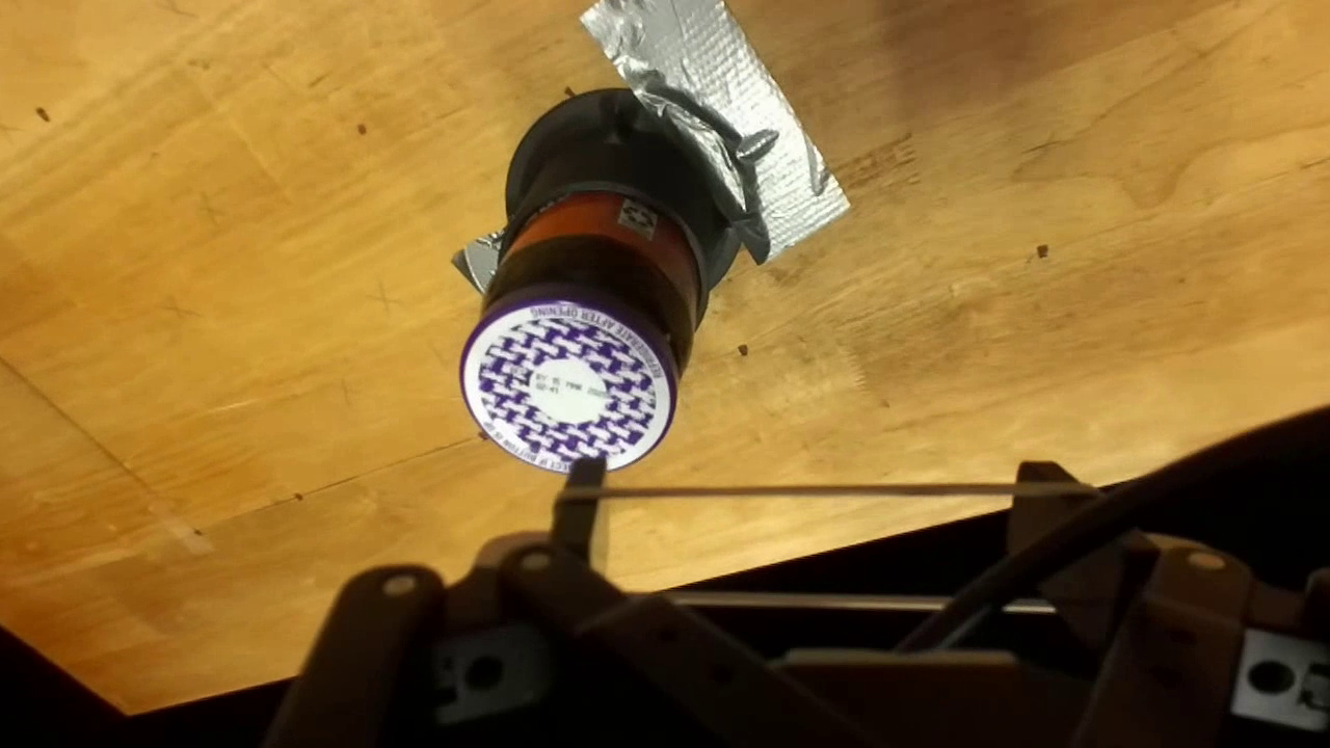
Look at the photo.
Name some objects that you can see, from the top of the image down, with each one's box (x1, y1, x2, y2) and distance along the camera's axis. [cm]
1. silver duct tape: [581, 0, 849, 263]; 29.7 cm
2. silver duct tape: [452, 230, 504, 294]; 35.6 cm

